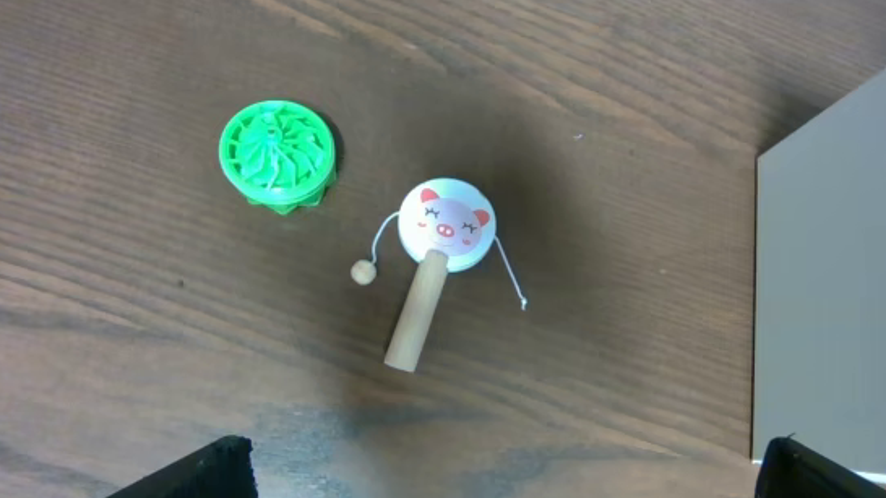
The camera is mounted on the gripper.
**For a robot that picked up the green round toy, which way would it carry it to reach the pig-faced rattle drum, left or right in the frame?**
Right.

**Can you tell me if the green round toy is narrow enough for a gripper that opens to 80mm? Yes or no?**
Yes.

